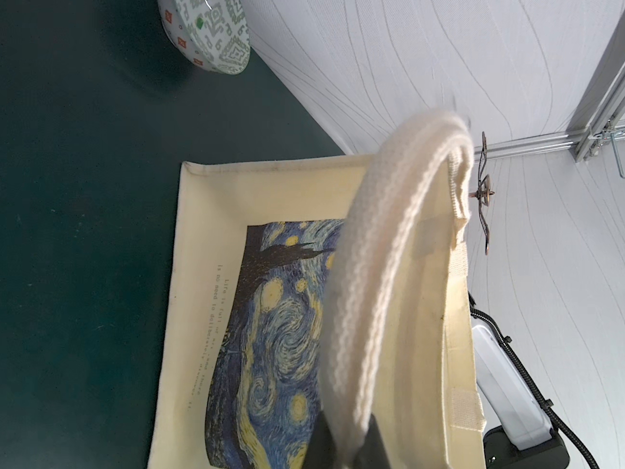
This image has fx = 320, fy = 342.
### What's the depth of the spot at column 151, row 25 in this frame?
37.3 cm.

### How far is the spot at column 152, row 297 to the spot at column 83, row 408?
10.0 cm.

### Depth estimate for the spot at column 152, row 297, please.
33.7 cm.

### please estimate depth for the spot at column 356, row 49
56.4 cm.

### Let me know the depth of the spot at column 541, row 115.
70.6 cm.

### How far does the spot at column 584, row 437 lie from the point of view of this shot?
65.2 cm.

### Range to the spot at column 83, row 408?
27.4 cm.

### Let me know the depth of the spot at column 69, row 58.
29.9 cm.

